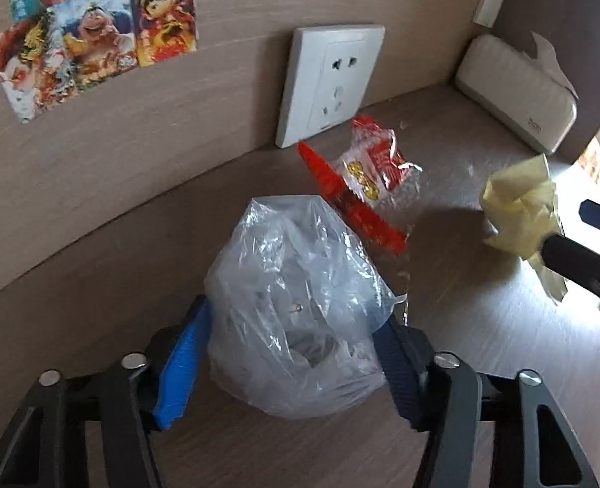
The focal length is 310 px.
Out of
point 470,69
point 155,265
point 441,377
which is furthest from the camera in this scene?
point 470,69

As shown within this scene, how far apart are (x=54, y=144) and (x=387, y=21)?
0.225 m

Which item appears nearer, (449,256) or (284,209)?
(284,209)

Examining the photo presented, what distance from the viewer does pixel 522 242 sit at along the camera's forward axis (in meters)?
0.157

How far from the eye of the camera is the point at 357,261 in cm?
10.7

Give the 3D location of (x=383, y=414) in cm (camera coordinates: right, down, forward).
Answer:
(3.9, 7.8, 12.1)

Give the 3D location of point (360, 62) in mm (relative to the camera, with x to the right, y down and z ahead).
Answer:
(43, -124, 182)

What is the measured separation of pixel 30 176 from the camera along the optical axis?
0.299 feet

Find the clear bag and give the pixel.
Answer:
[291,308]

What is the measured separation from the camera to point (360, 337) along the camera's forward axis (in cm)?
10.0

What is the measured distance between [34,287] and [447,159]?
0.309 metres

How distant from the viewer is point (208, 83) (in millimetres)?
130

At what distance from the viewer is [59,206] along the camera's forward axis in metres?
0.115

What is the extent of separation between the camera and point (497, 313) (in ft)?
0.524

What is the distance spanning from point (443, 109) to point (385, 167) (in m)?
0.192

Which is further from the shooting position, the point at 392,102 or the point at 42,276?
the point at 392,102

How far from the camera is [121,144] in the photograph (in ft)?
0.394

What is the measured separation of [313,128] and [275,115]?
33 millimetres
